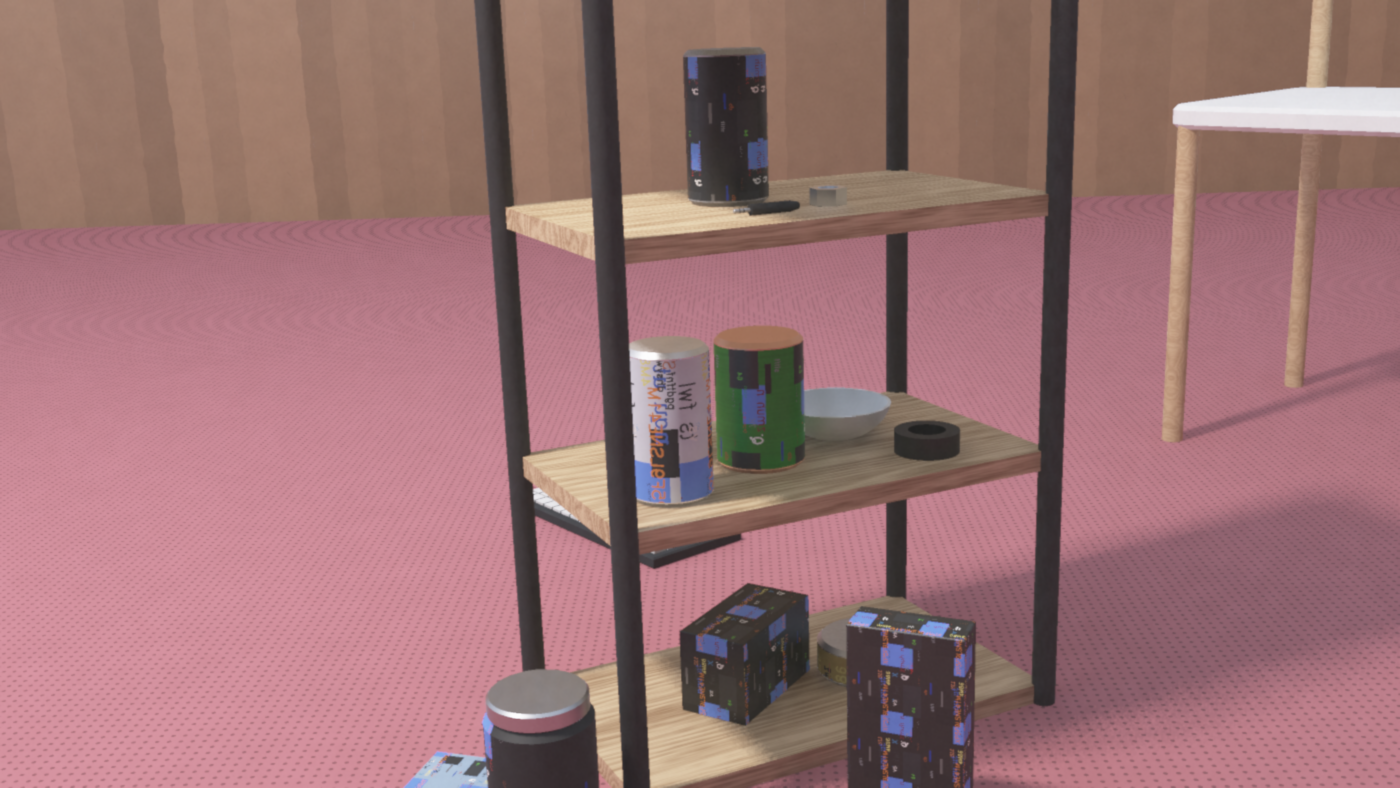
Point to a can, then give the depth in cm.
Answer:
[672, 420], 107.8 cm

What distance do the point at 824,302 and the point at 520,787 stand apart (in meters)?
2.096

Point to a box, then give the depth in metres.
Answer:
[744,653], 1.190 metres

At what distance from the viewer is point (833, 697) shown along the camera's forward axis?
125.2 centimetres

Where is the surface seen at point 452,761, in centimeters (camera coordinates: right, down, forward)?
(-19.8, 29.4, 114.6)

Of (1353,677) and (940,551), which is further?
(940,551)

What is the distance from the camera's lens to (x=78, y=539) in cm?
175.8

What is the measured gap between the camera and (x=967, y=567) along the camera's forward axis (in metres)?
1.575

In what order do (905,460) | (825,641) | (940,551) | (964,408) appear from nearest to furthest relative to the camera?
1. (905,460)
2. (825,641)
3. (940,551)
4. (964,408)

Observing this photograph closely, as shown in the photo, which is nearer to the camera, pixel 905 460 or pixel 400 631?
pixel 905 460

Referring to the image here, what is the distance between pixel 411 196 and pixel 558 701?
145.23 inches

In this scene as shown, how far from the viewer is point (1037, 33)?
433.6cm

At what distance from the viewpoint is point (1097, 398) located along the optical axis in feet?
7.279

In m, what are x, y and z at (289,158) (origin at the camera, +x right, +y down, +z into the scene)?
(-1.288, -0.739, 4.486)

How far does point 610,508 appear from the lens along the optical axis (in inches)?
40.67

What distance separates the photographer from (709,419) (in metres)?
1.101

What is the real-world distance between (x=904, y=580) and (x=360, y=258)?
2627 millimetres

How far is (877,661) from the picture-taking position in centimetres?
104.7

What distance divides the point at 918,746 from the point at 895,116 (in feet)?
1.935
